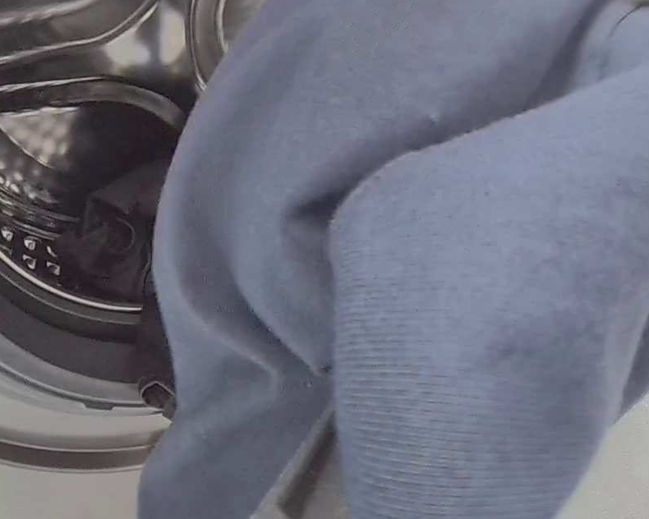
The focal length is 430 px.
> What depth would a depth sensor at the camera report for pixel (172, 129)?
45.0 cm.
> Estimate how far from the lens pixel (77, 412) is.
25.1 cm.
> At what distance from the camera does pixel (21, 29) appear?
31.5 cm.
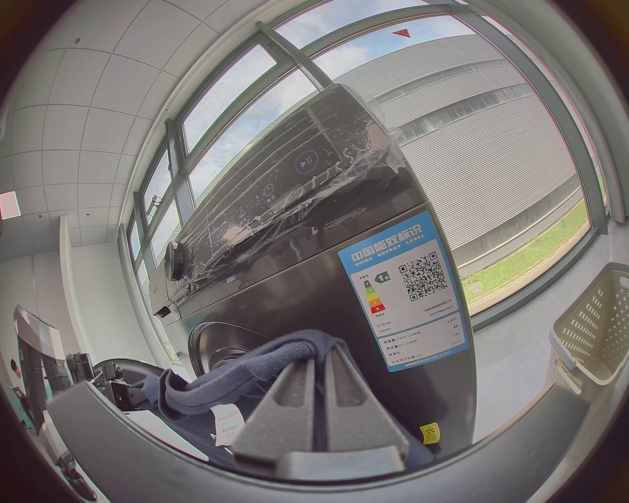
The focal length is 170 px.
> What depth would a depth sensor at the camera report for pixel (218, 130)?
114.7 cm.
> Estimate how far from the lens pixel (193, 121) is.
129.0 cm.
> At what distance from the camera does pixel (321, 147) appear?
10.6 cm.
